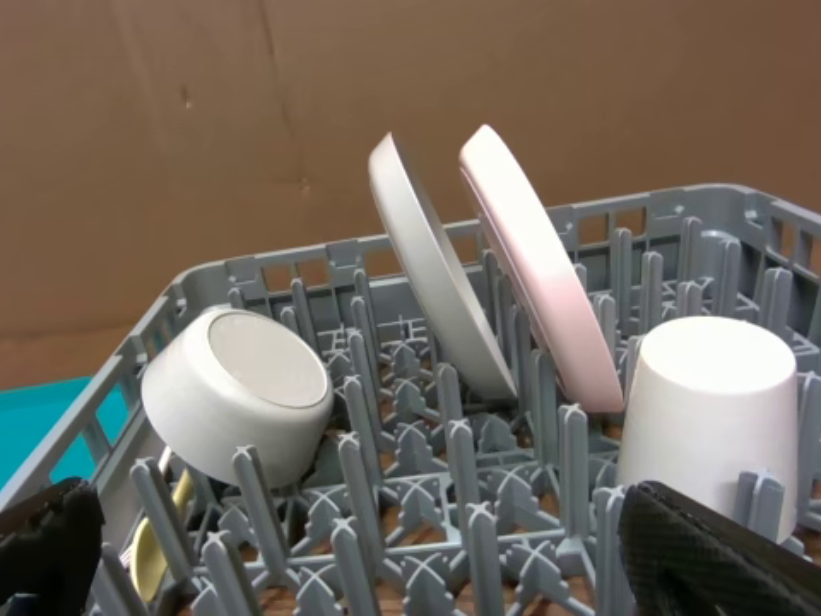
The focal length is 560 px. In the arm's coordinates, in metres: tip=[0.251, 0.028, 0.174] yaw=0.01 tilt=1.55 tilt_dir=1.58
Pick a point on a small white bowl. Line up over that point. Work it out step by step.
Small white bowl: pixel (236, 390)
Where the gripper would land: below the picture
Error right in the picture ≈ -0.081 m
Error up in the picture ≈ 0.175 m
Picture right, in the arm's axes = (cos(yaw), sin(yaw)) = (cos(0.01), sin(0.01)) = (1.000, 0.010)
Picture up, in the arm's axes = (-sin(yaw), cos(yaw)) = (-0.010, 1.000)
Move = error right × picture right + error up × picture up = -0.081 × (1.000, 0.010) + 0.175 × (-0.010, 1.000) = (-0.083, 0.174) m
Goal = tip + move = (0.251, 0.028) + (-0.083, 0.174) = (0.168, 0.202) m
Distance to move = √((-0.083)² + 0.174²) = 0.193 m
Lined up to begin with (within 0.02 m)? 0.193 ≥ 0.02, so no
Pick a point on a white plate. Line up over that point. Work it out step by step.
White plate: pixel (430, 266)
Where the gripper would land: below the picture
Error right in the picture ≈ 0.029 m
Error up in the picture ≈ 0.186 m
Picture right, in the arm's axes = (cos(yaw), sin(yaw)) = (cos(0.01), sin(0.01)) = (1.000, 0.010)
Picture up, in the arm's axes = (-sin(yaw), cos(yaw)) = (-0.010, 1.000)
Move = error right × picture right + error up × picture up = 0.029 × (1.000, 0.010) + 0.186 × (-0.010, 1.000) = (0.027, 0.186) m
Goal = tip + move = (0.251, 0.028) + (0.027, 0.186) = (0.278, 0.214) m
Distance to move = √(0.027² + 0.186²) = 0.188 m
Lined up to begin with (within 0.02 m)? 0.188 ≥ 0.02, so no
